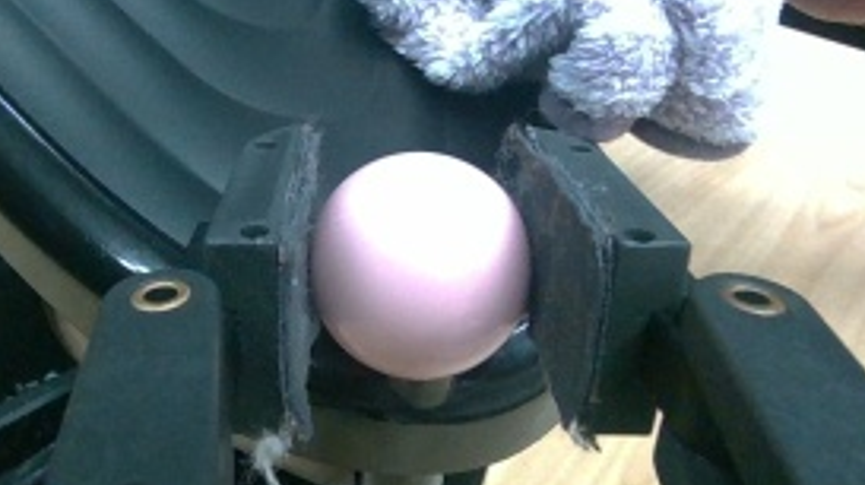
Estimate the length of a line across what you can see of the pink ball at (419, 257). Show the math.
Physical span ≈ 3.0 cm
Edge pixels: (419, 153), (419, 378)
Span in the image = 378 − 153 = 225 px
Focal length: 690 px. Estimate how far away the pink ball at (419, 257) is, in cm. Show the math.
Depth = focal length × physical span / span in the image = 690 × 3.0 / 225 = 9.2 cm
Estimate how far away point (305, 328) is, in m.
0.09
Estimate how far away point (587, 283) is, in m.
0.07
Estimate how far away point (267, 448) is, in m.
0.08
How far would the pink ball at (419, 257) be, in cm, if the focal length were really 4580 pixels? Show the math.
Depth = focal length × physical span / span in the image = 4580 × 3.0 / 225 = 61.1 cm
